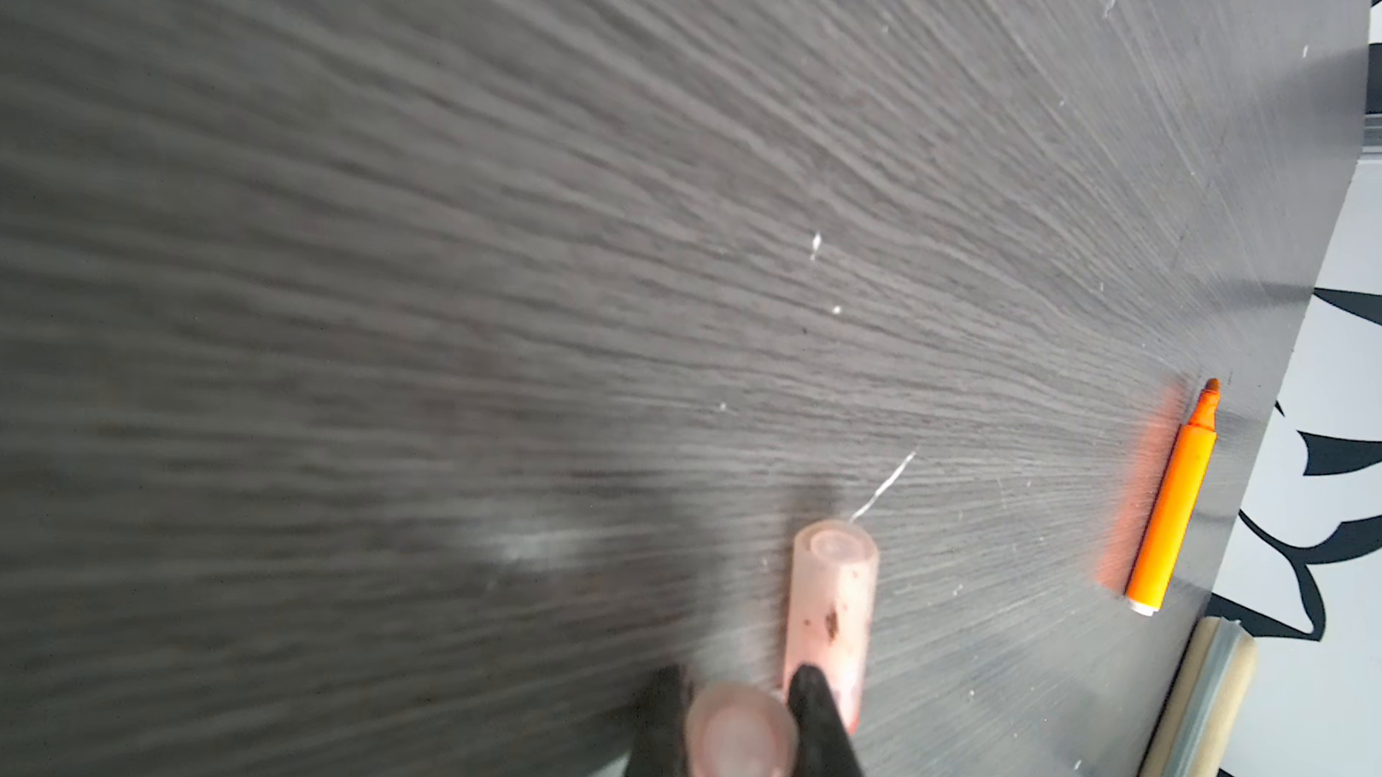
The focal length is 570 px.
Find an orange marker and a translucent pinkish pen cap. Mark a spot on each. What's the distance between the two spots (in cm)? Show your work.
Orange marker: pixel (1194, 445), depth ≈ 29.7 cm
Translucent pinkish pen cap: pixel (739, 722), depth ≈ 7.9 cm
Difference across the image ≈ 23.8 cm
Depth difference = 29.7 - 7.9 = 21.8 cm
Total distance = √(difference across the image² + depth difference²) = √(23.8² + 21.8²) = 32.3 cm
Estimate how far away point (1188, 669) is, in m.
0.542
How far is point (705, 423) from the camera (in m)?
0.088
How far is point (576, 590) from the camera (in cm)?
8.0
